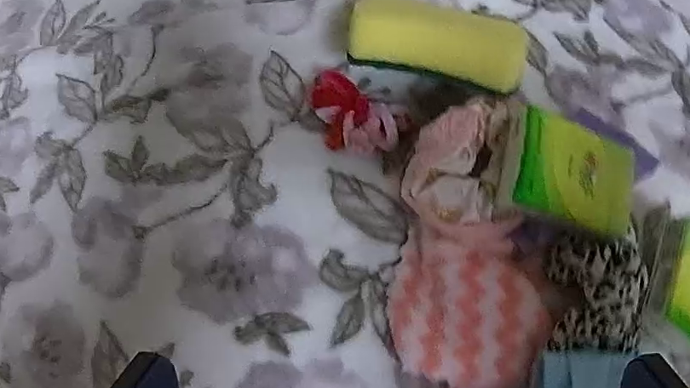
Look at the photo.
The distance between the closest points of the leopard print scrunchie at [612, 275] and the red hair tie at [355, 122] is 96 mm.
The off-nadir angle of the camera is 22°.
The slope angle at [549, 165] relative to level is 17°.
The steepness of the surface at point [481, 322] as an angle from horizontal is 19°.
